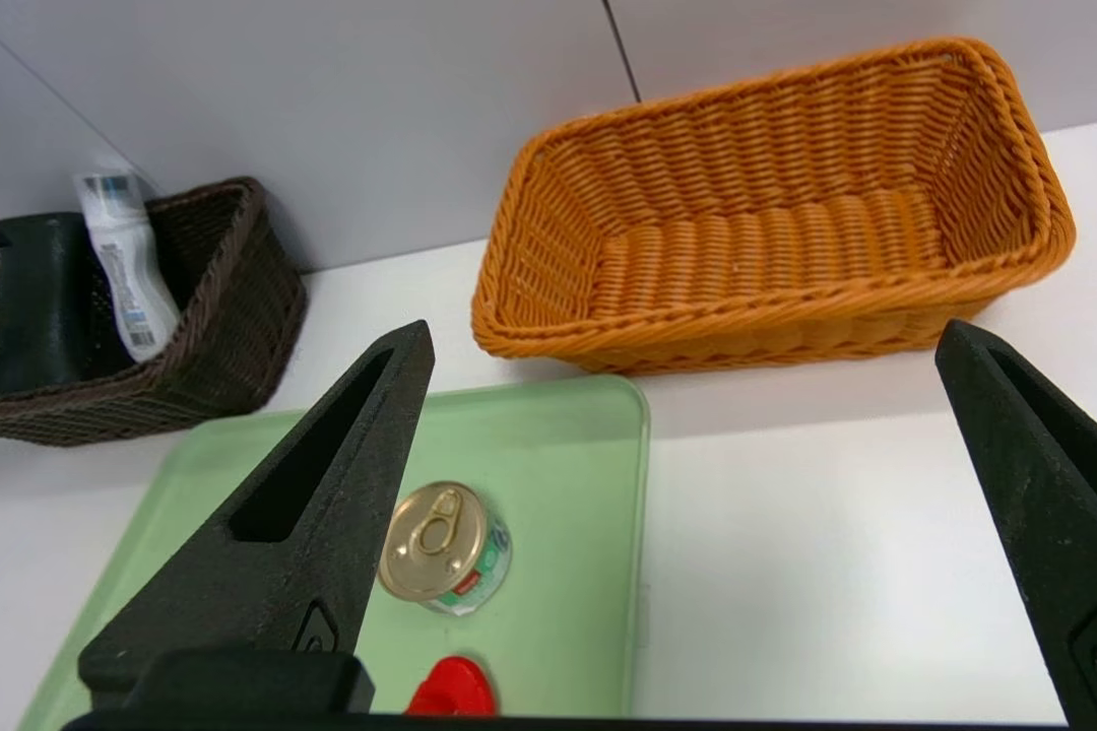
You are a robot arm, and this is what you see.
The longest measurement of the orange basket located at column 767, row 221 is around 0.299 metres.
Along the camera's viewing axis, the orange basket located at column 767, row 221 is 0.452 metres out.
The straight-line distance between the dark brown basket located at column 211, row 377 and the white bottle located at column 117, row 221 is 0.163 metres.
